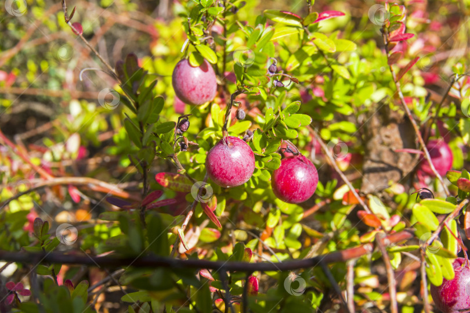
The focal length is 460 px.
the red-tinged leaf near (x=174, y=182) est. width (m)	0.006
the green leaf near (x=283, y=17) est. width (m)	0.005
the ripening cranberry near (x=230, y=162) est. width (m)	0.015
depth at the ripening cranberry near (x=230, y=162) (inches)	5.4
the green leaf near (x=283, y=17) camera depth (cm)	16.6
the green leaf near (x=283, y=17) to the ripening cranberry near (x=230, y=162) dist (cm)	6.3
